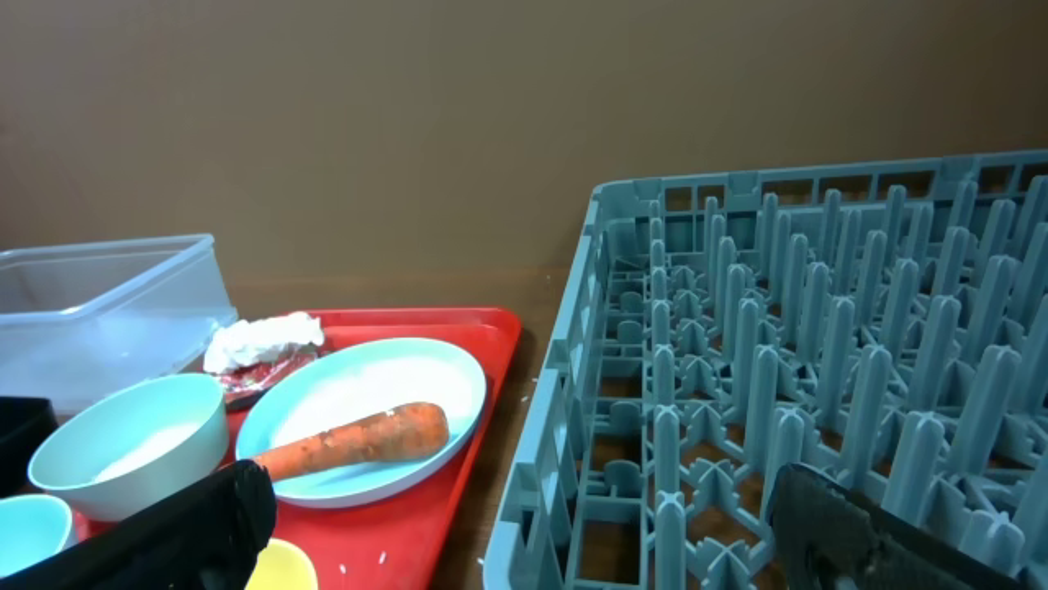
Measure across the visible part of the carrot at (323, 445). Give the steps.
Actual size ≈ 12.2 cm
Edges: (254, 456), (449, 425)
Size in pixels = sqrt((449 - 254)^2 + (456 - 425)^2) = 197 px
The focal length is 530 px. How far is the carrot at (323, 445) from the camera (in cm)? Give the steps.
Distance = focal length * actual size / size in pixels = 530 * 12.2 / 197 = 32.8 cm
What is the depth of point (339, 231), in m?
0.672
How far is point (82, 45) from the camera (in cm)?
62.1
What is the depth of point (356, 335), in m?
0.541
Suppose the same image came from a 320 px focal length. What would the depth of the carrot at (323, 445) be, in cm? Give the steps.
Distance = focal length * actual size / size in pixels = 320 * 12.2 / 197 = 19.8 cm
